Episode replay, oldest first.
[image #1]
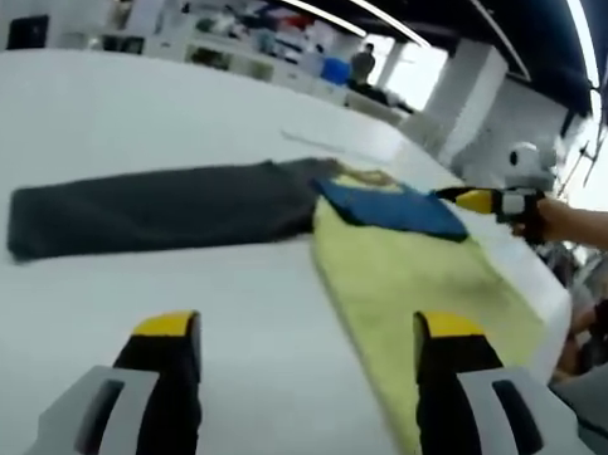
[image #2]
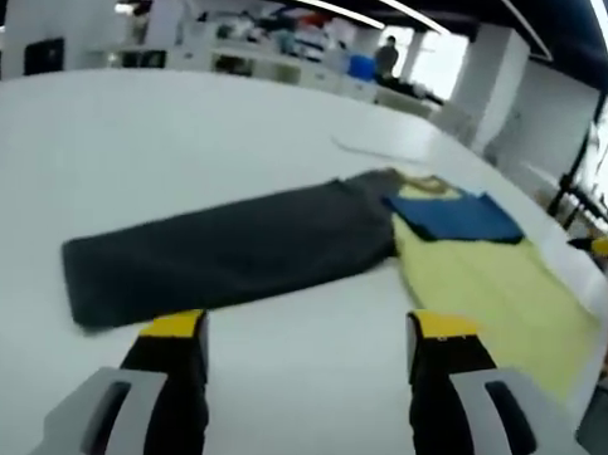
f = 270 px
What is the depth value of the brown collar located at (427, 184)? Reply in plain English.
About 0.43m from the camera.
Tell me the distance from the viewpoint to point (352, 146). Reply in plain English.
Estimated at 0.50m.
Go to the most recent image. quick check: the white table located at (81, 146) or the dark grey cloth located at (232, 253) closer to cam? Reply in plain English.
The nearer one is the dark grey cloth.
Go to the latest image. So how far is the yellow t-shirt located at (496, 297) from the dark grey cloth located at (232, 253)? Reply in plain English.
I get 0.29m.
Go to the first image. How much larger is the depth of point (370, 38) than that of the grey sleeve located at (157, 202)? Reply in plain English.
Estimated 4.89m.
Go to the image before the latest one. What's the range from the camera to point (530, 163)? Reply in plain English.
Depth: 0.25m.
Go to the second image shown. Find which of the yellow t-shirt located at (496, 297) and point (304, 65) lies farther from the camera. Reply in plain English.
That's point (304, 65).
